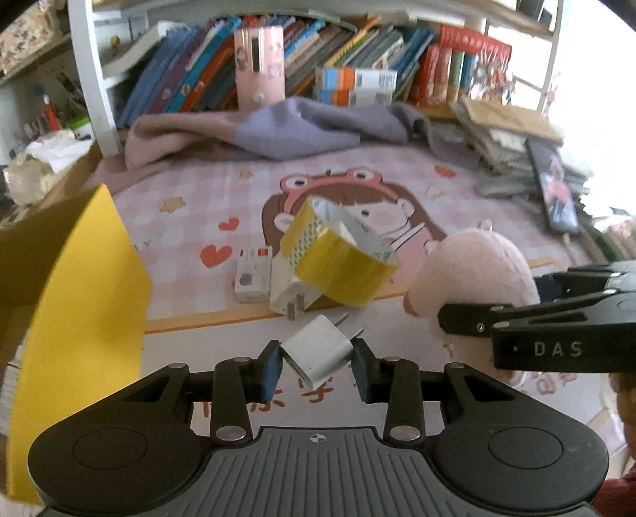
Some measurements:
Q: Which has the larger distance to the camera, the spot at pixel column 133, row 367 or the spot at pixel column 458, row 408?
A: the spot at pixel column 133, row 367
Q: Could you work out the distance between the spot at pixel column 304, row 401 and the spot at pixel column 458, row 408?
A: 0.144 m
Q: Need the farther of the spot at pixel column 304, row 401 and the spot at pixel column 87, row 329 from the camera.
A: the spot at pixel column 304, row 401
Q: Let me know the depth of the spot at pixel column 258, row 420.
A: 0.182 m
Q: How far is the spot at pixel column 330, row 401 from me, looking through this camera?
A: 0.193 m
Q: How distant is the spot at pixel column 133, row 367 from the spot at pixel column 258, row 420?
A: 0.105 m
